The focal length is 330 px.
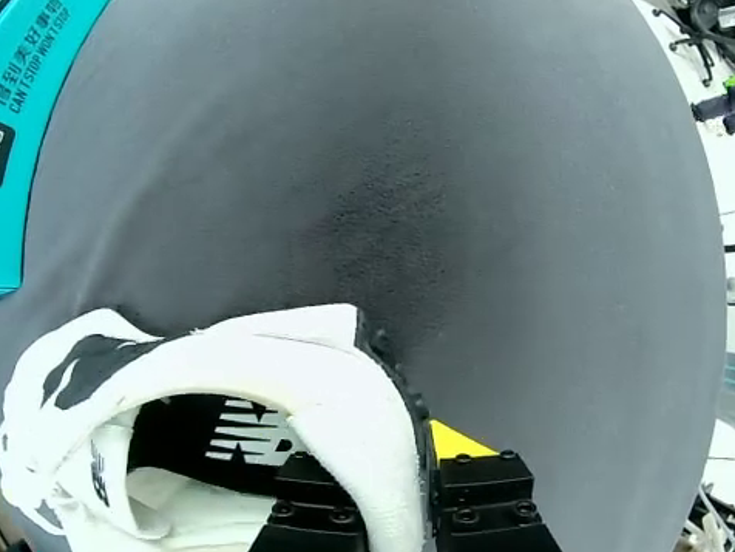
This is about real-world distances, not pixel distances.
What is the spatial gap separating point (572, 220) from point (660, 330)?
117mm

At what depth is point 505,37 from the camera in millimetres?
179

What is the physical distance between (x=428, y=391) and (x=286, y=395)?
109mm

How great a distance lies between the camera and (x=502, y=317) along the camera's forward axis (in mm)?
166

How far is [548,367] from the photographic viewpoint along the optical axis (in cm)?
16.5

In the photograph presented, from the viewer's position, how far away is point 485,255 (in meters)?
0.168

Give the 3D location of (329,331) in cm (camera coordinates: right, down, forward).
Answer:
(-1.5, 2.1, 12.5)

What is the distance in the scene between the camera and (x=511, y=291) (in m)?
0.167

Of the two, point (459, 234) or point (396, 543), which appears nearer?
point (396, 543)

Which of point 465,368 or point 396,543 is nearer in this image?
point 396,543

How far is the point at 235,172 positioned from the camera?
16.9 cm

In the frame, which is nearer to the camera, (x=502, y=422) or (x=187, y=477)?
(x=187, y=477)

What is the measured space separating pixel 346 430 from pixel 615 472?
0.239m

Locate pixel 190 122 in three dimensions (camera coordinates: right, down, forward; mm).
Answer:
(-115, -99, 171)

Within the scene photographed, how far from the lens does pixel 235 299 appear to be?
0.165 metres

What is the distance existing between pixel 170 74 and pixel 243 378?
231 mm

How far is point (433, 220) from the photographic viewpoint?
0.554 feet
